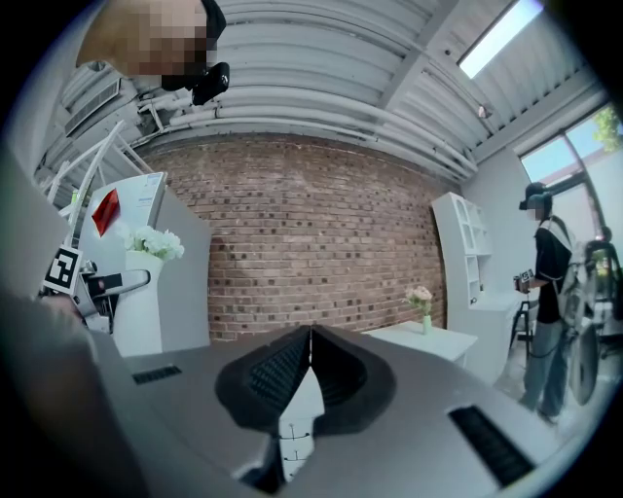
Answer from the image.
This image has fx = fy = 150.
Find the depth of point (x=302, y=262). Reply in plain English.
About 101.5 centimeters.
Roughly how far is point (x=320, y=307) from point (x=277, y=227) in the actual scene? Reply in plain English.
It comes to 64.4 centimeters.
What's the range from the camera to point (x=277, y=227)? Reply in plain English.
Close to 102.9 centimeters.
